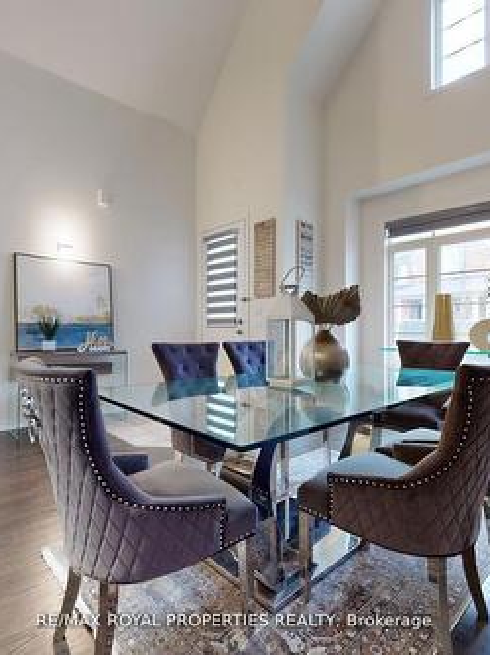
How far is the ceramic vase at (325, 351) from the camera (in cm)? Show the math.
Endpoints: (324, 327), (324, 382)
Real size ≈ 32.1 cm
Size in the image = 382 - 327 = 55 px
Focal length ≈ 410 px
Distance = focal length × real size / size in the image = 410 × 32.1 / 55 = 239.3 cm
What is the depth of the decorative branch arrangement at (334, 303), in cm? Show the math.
Endpoints: (300, 300), (360, 293)
Real size ≈ 33.1 cm
Size in the image = √((360 - 300)² + (300 - 293)²) = 60 px
Distance = focal length × real size / size in the image = 410 × 33.1 / 60 = 226.2 cm
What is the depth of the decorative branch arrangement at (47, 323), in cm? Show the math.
Endpoints: (44, 305), (53, 340)
Real size ≈ 36.5 cm
Size in the image = √((53 - 44)² + (340 - 305)²) = 36 px
Distance = focal length × real size / size in the image = 410 × 36.5 / 36 = 415.7 cm
